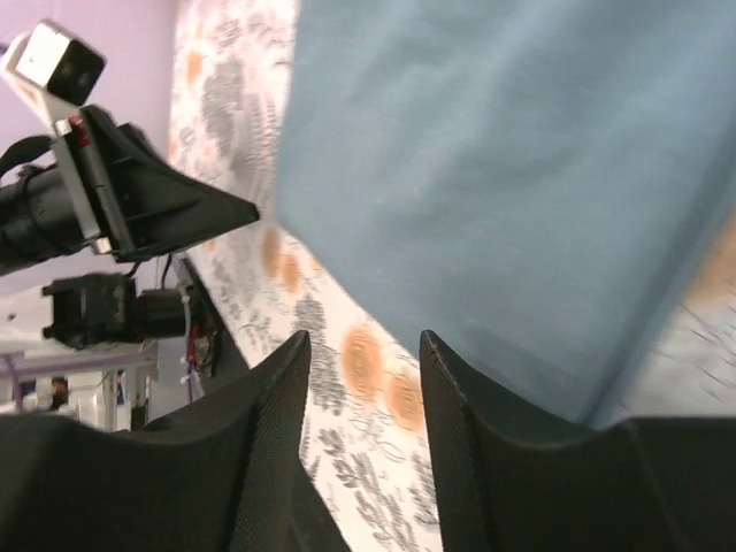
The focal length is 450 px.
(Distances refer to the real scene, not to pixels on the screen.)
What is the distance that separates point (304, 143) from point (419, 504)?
22.8cm

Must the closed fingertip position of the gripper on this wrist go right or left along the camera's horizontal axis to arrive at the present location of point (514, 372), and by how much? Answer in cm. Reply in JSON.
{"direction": "right", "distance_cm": 5.4}

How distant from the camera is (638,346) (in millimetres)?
127

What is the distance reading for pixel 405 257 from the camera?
0.215 metres

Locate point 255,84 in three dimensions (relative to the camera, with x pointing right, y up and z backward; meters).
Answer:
(-0.095, 0.167, -0.381)

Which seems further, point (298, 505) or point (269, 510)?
point (298, 505)

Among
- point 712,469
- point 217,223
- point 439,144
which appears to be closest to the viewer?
point 712,469

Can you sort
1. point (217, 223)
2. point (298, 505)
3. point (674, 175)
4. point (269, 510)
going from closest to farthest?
1. point (269, 510)
2. point (674, 175)
3. point (217, 223)
4. point (298, 505)

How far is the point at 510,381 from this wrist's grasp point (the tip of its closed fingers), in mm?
59

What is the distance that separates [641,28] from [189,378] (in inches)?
24.41

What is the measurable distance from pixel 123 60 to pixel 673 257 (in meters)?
0.778

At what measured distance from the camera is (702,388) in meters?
0.115

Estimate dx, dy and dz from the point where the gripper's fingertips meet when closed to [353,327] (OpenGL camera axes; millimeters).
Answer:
(-7, -7, -108)

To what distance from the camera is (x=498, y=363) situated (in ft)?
0.558

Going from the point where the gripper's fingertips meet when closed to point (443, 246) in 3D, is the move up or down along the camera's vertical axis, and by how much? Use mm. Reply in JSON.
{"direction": "up", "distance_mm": 34}

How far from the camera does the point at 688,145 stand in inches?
4.55

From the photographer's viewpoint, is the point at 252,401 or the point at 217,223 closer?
the point at 252,401

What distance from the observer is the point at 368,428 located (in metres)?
0.246

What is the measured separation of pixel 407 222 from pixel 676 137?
114 mm

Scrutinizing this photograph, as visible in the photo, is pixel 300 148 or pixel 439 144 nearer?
pixel 439 144

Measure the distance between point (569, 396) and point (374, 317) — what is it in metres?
0.114

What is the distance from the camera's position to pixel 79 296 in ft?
1.540

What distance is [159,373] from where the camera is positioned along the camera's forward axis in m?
0.831

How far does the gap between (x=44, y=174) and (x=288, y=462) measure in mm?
296

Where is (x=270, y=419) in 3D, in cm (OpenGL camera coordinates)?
(-1.9, -2.6, -8.6)

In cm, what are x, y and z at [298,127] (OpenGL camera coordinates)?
(-4.8, 10.6, -30.9)

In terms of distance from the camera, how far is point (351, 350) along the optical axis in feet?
0.851
